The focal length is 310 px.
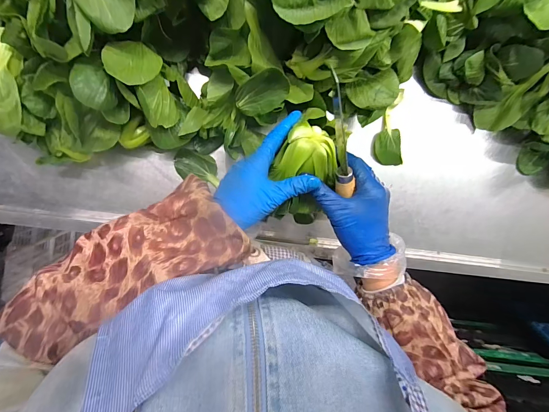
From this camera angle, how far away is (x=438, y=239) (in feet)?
1.72

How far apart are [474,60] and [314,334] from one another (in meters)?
0.44

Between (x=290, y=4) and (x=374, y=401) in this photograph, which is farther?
(x=290, y=4)

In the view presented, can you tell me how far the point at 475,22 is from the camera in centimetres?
39.7

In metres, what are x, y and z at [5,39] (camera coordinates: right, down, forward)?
(-0.290, -0.179, 0.327)

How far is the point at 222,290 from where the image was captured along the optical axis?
0.763 ft

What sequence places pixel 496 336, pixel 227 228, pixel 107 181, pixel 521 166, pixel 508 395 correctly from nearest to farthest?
pixel 227 228
pixel 107 181
pixel 521 166
pixel 508 395
pixel 496 336

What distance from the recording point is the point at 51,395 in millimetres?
180

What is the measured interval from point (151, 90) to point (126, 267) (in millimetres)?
218

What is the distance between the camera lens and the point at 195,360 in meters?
0.19

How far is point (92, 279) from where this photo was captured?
0.27m

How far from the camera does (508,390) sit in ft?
3.03

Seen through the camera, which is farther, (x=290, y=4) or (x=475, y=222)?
(x=475, y=222)

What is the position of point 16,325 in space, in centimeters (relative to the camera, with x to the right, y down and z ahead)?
(-21.6, 10.0, 25.4)

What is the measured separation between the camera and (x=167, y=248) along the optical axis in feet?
0.95

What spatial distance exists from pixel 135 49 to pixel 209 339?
13.35 inches

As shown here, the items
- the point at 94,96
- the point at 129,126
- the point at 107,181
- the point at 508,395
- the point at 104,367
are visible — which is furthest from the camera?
the point at 508,395

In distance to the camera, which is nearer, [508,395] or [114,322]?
[114,322]

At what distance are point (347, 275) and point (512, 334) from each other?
48.24 inches

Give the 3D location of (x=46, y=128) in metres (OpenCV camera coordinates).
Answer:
(-0.290, -0.099, 0.387)

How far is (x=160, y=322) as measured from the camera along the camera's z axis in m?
0.20

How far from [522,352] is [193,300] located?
138.7cm

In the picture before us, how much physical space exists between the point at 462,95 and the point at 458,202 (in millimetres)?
168
